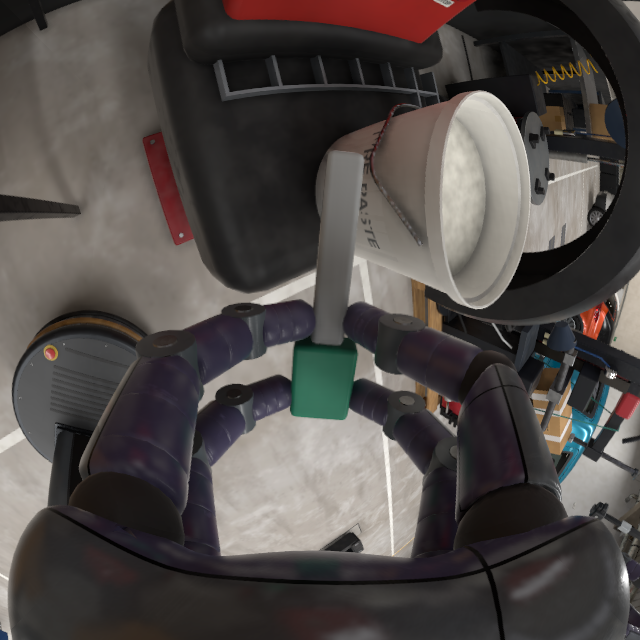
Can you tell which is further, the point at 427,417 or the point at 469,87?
the point at 469,87

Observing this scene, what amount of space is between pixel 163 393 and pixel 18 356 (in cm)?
123.8

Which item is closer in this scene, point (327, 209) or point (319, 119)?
point (327, 209)

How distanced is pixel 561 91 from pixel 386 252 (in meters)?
5.087

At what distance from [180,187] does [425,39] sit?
0.392m

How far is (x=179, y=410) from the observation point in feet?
0.204

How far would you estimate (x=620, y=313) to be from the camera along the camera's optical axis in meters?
9.441

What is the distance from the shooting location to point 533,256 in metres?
0.774

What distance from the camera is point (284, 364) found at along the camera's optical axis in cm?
137.0

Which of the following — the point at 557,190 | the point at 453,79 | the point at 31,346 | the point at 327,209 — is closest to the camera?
the point at 327,209

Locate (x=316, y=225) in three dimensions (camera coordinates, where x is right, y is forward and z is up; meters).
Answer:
(-0.004, 0.341, 0.114)

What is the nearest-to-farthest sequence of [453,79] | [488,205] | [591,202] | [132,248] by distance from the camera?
[488,205]
[132,248]
[453,79]
[591,202]

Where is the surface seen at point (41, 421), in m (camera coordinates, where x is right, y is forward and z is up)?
(-0.865, 0.578, -0.315)

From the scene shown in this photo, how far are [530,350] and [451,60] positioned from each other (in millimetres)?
1992

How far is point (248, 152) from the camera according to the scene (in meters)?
0.266

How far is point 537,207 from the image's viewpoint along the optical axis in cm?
274.9

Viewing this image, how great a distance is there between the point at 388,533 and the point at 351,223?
464.9 centimetres

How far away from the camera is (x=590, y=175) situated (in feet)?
18.329

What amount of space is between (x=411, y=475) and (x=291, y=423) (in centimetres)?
212.5

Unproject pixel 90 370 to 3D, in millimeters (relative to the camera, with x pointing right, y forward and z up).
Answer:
(-659, 654, -145)

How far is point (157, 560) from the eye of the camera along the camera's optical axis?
0.079 feet

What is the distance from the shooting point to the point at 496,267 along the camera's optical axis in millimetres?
305

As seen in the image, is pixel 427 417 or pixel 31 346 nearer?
pixel 427 417
